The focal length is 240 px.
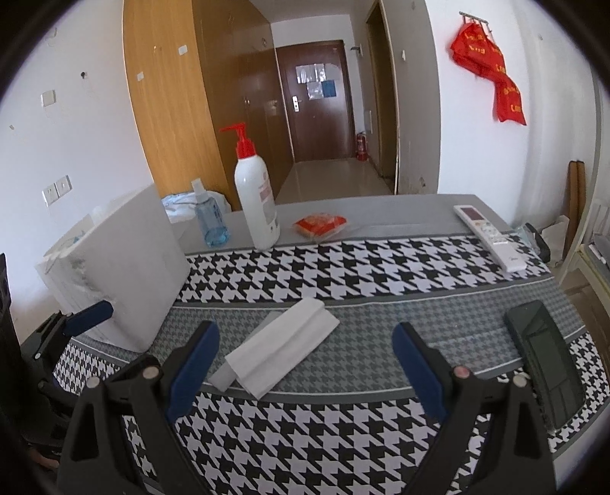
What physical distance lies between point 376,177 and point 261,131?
4.817 ft

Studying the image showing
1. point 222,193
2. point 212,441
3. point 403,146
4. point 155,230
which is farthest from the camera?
point 403,146

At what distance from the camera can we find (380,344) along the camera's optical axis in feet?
0.697

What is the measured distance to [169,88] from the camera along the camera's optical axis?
95.7cm

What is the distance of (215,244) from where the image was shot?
1.343ft

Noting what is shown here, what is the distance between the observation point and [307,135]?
336.0 centimetres

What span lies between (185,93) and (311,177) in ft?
6.841

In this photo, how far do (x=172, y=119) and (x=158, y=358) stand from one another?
58.01 inches

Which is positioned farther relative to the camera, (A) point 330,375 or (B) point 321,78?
(B) point 321,78

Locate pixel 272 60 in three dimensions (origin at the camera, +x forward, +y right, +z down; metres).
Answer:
(2.366, -0.468, -2.795)

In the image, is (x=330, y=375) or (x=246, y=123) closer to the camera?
(x=330, y=375)

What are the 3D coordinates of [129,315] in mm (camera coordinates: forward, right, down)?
(210, -205, 66)

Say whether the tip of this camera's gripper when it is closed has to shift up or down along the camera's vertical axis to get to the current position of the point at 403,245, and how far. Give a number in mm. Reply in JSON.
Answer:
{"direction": "up", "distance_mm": 58}

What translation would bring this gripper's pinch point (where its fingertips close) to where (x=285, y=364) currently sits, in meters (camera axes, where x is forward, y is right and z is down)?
(0.074, -0.020, 0.063)

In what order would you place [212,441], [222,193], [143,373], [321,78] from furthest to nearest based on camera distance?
[321,78], [222,193], [212,441], [143,373]

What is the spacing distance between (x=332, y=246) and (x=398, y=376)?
217 millimetres

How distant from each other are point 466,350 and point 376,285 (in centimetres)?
13.7

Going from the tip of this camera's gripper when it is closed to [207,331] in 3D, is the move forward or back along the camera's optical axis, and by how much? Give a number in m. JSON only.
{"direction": "back", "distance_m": 0.031}

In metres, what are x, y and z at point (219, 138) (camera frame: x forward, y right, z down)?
(1.225, -0.528, -0.738)

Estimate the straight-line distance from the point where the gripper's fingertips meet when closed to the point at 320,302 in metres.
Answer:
0.122

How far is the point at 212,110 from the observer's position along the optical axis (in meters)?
1.111

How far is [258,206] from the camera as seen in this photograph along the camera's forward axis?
0.329m

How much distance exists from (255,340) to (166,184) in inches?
63.84

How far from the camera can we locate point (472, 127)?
884 millimetres

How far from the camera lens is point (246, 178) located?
30.3cm

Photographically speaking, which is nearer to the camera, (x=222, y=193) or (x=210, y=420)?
(x=210, y=420)

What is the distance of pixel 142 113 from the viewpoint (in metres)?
1.041
